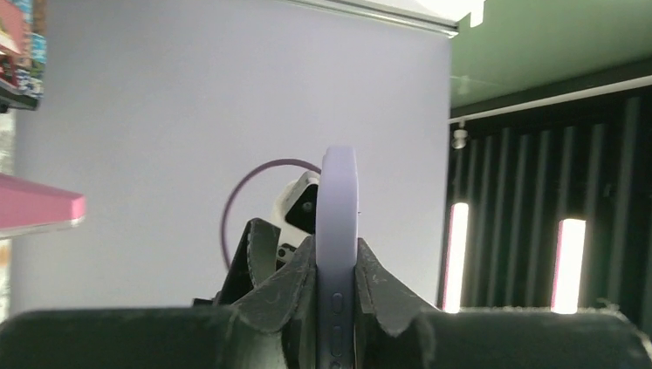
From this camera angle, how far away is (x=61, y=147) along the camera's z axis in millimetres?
758

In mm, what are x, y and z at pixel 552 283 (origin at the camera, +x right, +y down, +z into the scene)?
(1243, 547, 1981)

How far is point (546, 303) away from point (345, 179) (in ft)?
7.689

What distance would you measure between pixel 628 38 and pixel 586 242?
3.014ft

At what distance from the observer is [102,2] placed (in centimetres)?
76.9

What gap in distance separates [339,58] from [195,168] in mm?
420

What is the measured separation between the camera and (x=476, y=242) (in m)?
2.581

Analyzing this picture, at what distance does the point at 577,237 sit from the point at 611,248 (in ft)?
0.482

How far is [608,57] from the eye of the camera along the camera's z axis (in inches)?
59.79

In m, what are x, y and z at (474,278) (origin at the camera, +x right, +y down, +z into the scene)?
(1.044, 0.663, 2.571)

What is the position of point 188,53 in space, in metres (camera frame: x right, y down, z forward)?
(-0.292, -0.278, 0.815)

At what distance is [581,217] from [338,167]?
2.131 metres

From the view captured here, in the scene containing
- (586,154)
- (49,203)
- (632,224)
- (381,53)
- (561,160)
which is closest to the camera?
(49,203)

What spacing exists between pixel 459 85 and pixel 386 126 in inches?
58.78

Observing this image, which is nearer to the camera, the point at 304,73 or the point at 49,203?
the point at 49,203

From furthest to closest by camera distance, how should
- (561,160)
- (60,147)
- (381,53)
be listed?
(561,160) > (381,53) > (60,147)

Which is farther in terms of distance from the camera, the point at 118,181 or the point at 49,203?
the point at 118,181

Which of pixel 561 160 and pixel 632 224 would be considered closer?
pixel 632 224

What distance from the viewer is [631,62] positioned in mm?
1527

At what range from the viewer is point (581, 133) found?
6.236 ft

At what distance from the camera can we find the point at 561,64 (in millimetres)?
1678

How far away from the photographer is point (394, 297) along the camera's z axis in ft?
0.271

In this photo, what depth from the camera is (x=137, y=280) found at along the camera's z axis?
802 mm
